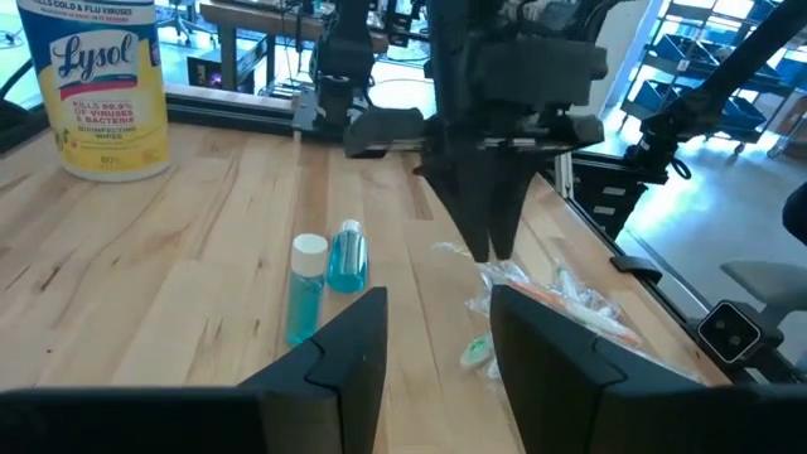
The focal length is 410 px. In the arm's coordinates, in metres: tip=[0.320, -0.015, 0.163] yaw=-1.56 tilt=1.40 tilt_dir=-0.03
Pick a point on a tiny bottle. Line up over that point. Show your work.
Tiny bottle: pixel (347, 252)
Where the gripper would land: below the picture
Error right in the picture ≈ -0.039 m
Error up in the picture ≈ 0.237 m
Picture right, in the arm's axes = (cos(yaw), sin(yaw)) = (cos(-1.56), sin(-1.56)) = (0.011, -1.000)
Picture up, in the arm's axes = (-sin(yaw), cos(yaw)) = (1.000, 0.011)
Move = error right × picture right + error up × picture up = -0.039 × (0.011, -1.000) + 0.237 × (1.000, 0.011) = (0.237, 0.042) m
New position = tip + move = (0.320, -0.015) + (0.237, 0.042) = (0.557, 0.027) m
Length of the move = √(0.237² + 0.042²) = 0.241 m
Lined up already (within 0.02 m)? 0.241 ≥ 0.02, so no
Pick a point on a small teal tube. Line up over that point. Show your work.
Small teal tube: pixel (303, 289)
Where the gripper would land: below the picture
Error right in the picture ≈ -0.061 m
Error up in the picture ≈ 0.135 m
Picture right, in the arm's axes = (cos(yaw), sin(yaw)) = (cos(-1.56), sin(-1.56)) = (0.011, -1.000)
Picture up, in the arm's axes = (-sin(yaw), cos(yaw)) = (1.000, 0.011)
Move = error right × picture right + error up × picture up = -0.061 × (0.011, -1.000) + 0.135 × (1.000, 0.011) = (0.134, 0.062) m
New position = tip + move = (0.320, -0.015) + (0.134, 0.062) = (0.454, 0.047) m
Length of the move = √(0.134² + 0.062²) = 0.148 m
Lined up already (within 0.02 m)? 0.148 ≥ 0.02, so no
